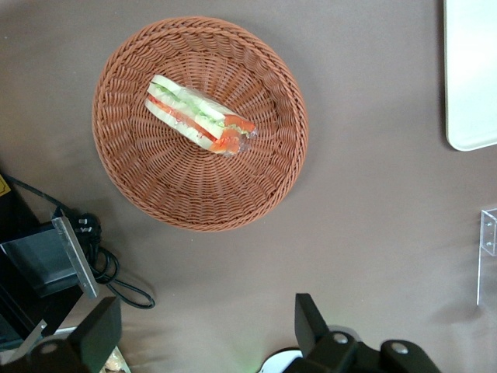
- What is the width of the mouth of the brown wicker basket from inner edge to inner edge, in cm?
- 27.5 cm
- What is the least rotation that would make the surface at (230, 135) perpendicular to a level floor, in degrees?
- 22°
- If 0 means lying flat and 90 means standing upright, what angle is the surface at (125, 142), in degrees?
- 64°
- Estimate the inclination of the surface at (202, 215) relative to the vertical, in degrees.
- 30°
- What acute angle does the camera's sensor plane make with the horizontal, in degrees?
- 23°
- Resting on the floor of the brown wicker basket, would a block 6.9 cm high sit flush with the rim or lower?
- Nope
